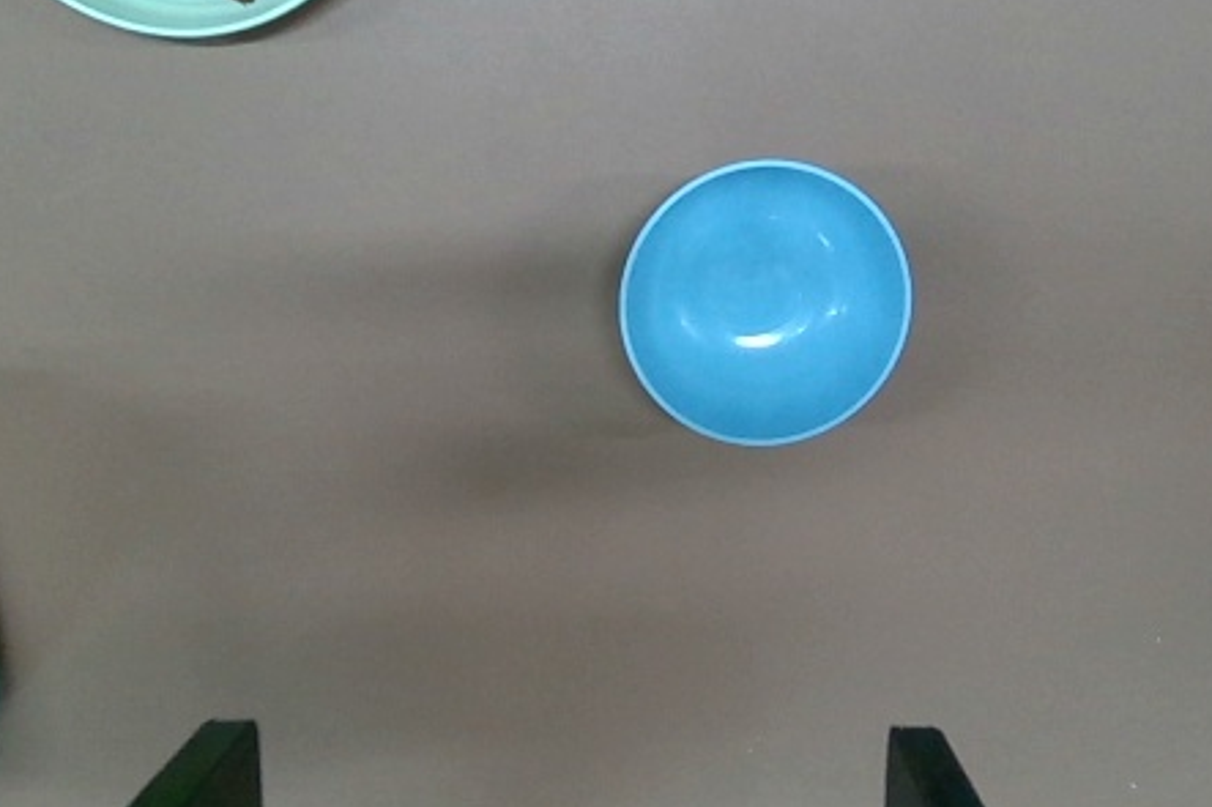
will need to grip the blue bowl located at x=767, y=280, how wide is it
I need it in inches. 5.3 in
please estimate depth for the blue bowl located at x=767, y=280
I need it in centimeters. 52.4 cm
